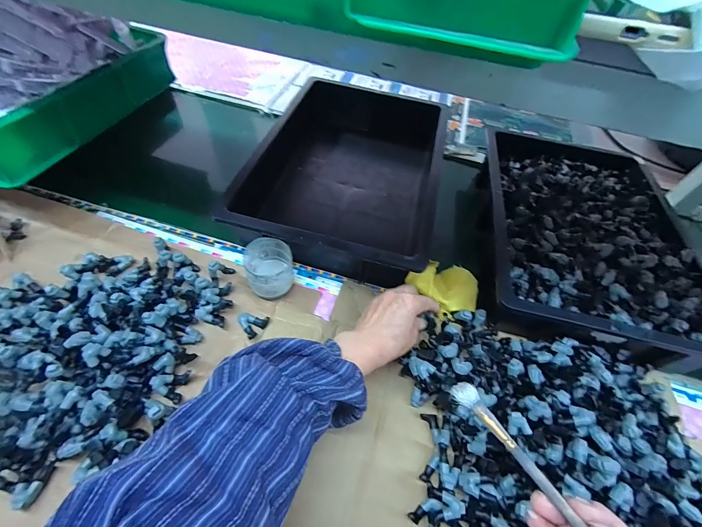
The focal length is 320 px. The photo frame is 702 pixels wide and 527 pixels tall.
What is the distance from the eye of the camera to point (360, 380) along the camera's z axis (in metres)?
0.304

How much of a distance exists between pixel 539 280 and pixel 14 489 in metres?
0.645

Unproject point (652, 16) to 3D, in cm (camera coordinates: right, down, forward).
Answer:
(19.9, -16.3, 21.3)

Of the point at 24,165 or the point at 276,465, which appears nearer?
the point at 276,465

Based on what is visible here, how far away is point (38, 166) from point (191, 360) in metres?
0.344

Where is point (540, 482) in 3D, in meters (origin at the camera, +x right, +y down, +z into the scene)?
(0.136, 0.157, 0.230)

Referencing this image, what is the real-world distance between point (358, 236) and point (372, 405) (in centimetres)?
27.7

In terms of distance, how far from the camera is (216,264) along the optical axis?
1.499ft

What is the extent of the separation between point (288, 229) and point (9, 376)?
358mm

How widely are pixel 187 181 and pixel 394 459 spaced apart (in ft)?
2.387

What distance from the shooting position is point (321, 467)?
14.02 inches

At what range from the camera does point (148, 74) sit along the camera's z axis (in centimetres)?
56.2

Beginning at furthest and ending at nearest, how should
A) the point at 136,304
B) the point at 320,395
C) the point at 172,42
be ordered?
the point at 172,42 > the point at 136,304 > the point at 320,395

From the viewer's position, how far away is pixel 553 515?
0.222 metres

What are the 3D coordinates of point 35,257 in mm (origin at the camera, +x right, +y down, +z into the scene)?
(-465, -9, 475)

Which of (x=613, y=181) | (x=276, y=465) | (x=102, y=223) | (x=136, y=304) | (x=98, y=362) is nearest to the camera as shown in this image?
(x=276, y=465)

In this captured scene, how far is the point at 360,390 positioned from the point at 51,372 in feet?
1.138

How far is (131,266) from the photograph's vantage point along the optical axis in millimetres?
478

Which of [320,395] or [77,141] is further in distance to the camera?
[77,141]

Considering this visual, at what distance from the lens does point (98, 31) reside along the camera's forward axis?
1.653 feet

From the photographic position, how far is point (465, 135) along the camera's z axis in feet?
2.541

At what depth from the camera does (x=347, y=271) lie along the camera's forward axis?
52.1 cm

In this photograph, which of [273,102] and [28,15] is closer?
[28,15]
